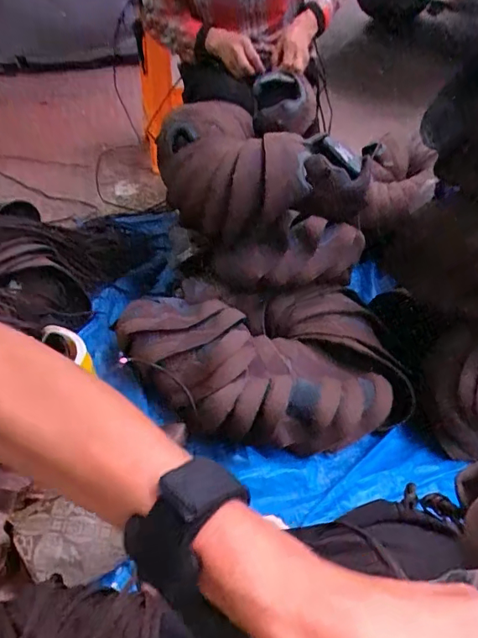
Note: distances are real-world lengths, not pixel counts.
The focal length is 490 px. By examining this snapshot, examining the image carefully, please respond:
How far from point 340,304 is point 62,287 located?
581mm

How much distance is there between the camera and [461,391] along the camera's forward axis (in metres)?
0.772

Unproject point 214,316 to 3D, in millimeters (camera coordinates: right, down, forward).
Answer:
(-43, -5, 852)

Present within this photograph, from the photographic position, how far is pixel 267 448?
0.760 meters

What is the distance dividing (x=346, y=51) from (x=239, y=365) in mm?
909

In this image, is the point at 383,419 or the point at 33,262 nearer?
the point at 383,419

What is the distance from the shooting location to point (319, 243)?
0.878 metres

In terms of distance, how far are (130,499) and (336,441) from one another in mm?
633

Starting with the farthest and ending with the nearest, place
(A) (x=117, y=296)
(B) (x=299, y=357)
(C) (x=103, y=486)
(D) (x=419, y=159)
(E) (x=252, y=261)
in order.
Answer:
(D) (x=419, y=159)
(A) (x=117, y=296)
(E) (x=252, y=261)
(B) (x=299, y=357)
(C) (x=103, y=486)

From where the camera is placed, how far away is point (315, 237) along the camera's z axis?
2.912ft

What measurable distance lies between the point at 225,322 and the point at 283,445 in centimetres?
22.3

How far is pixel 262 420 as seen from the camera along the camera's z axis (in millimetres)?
757

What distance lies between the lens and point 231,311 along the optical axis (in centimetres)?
84.4

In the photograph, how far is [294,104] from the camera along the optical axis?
1.015m

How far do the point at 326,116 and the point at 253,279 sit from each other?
561 mm

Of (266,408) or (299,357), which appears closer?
(266,408)

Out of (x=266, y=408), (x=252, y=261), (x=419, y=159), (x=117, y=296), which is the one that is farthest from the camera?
(x=419, y=159)

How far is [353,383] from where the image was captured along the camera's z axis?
806mm

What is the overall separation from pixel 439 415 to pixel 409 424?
49 mm

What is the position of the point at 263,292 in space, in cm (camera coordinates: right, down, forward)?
(4.7, -5.1, 94.2)

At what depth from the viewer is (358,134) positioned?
1.392m

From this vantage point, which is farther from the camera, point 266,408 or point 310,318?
point 310,318

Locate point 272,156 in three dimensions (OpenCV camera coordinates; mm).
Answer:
(64, -304, 922)
